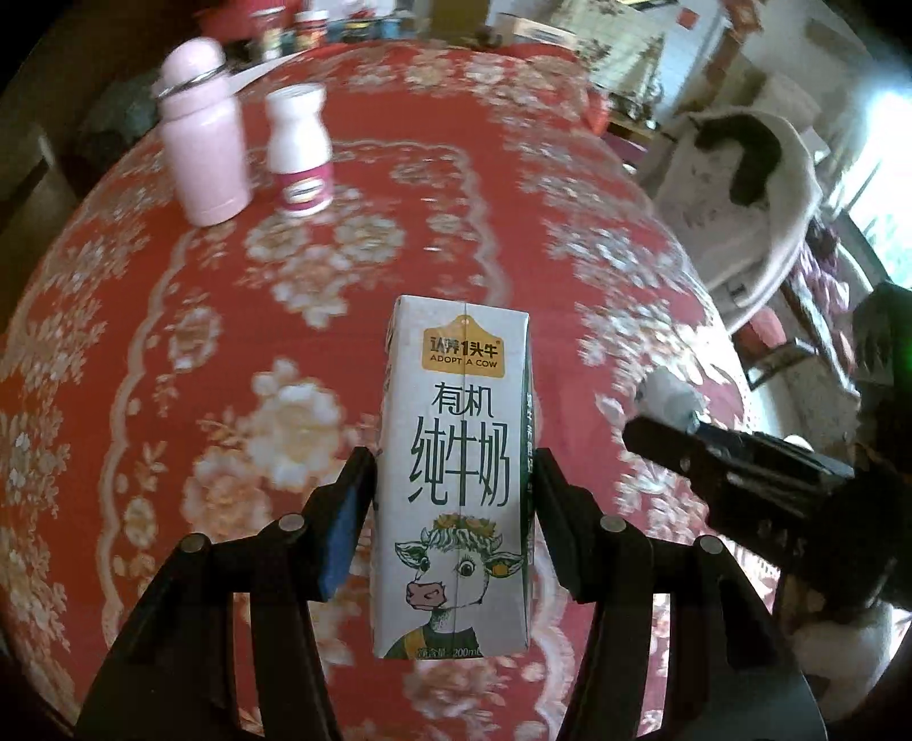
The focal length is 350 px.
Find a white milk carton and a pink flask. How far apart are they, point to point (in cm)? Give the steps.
White milk carton: pixel (456, 456), depth ≈ 9.8 cm
Pink flask: pixel (202, 142), depth ≈ 16.8 cm
Difference across the image ≈ 27.0 cm
Depth difference = 16.8 - 9.8 = 7.0 cm
Straight-line distance = sqrt(difference across the image^2 + depth difference^2) = sqrt(27.0^2 + 7.0^2) = 27.9 cm
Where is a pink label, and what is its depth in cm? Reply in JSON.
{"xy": [304, 188], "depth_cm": 23.1}
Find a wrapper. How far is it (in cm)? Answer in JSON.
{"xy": [667, 399], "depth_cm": 14.3}
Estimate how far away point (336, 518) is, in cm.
7.8
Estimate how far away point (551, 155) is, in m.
0.40
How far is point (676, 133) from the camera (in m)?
0.65
